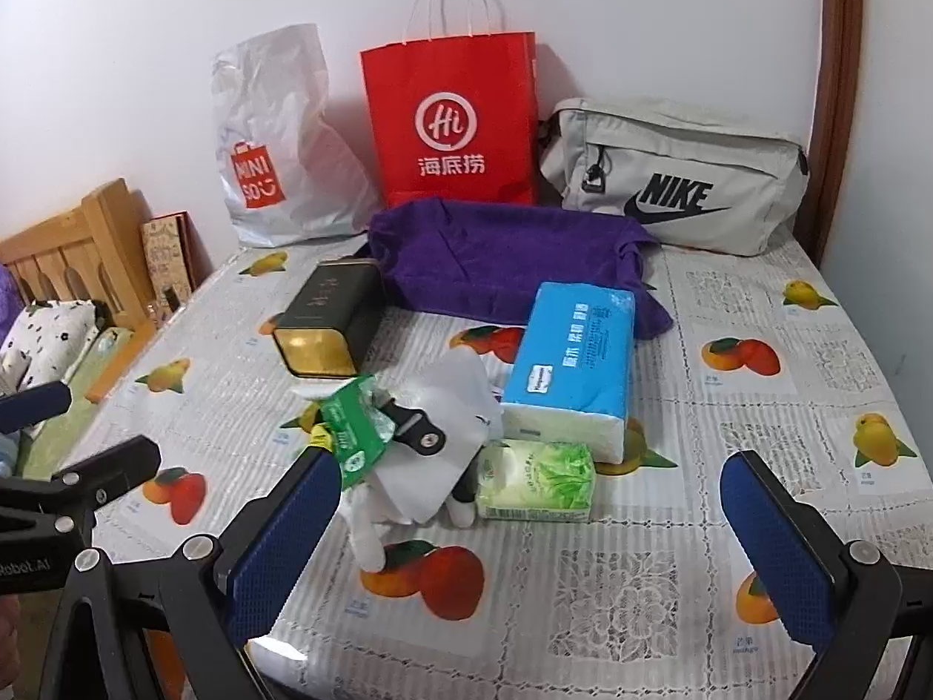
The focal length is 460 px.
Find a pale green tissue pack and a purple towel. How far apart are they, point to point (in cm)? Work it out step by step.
Pale green tissue pack: at (523, 478), depth ≈ 29.4 cm
Purple towel: at (478, 261), depth ≈ 56.3 cm
Offset across the image ≈ 19.0 cm
Depth offset = 56.3 - 29.4 = 26.9 cm
Straight-line distance = √(offset across the image² + depth offset²) = √(19.0² + 26.9²) = 32.9 cm
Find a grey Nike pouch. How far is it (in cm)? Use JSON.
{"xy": [705, 180], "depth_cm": 53.6}
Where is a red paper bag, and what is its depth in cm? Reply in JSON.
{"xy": [453, 107], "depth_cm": 55.9}
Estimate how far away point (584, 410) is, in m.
0.301
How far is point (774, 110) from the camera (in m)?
0.630
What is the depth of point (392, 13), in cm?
57.5
